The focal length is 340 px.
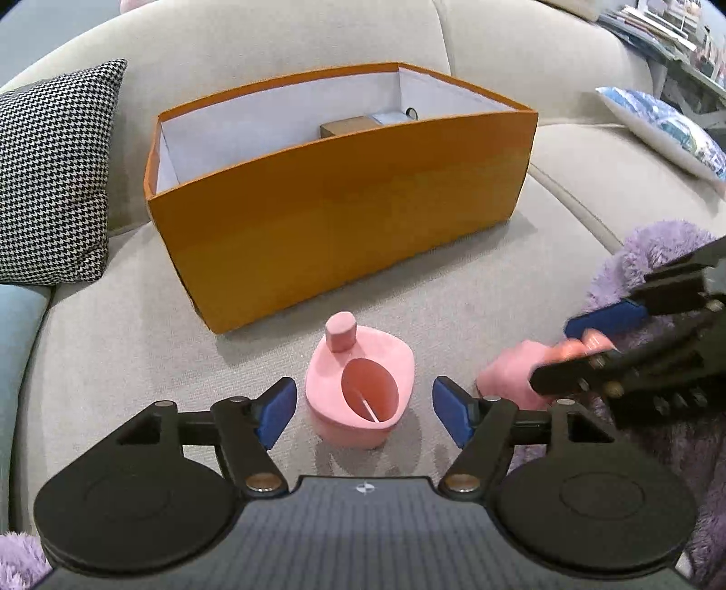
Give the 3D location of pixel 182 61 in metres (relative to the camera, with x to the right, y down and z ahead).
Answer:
(-0.208, -0.275, 0.272)

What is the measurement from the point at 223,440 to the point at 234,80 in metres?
0.394

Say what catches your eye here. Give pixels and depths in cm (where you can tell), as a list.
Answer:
- beige sofa (113,344): 21.5 cm
- black-and-white houndstooth pillow (49,172)
- blue-patterned pillow (667,132)

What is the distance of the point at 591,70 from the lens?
0.503 meters

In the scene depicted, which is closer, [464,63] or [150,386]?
[150,386]

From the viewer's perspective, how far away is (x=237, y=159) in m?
0.322

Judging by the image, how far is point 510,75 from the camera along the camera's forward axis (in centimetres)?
45.1

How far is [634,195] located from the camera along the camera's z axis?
35.9 cm

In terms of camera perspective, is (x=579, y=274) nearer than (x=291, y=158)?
No

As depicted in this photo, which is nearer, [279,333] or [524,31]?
[279,333]

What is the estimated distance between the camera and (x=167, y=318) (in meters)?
0.231

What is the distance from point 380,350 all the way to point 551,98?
0.658 meters

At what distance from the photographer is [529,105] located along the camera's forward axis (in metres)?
0.492

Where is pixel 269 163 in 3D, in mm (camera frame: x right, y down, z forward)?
(-47, -68, 151)

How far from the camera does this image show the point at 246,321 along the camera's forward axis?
22.2 cm

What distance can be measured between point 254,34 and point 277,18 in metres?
0.036

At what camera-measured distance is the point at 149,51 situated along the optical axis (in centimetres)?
24.6

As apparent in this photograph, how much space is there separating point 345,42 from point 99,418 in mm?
476
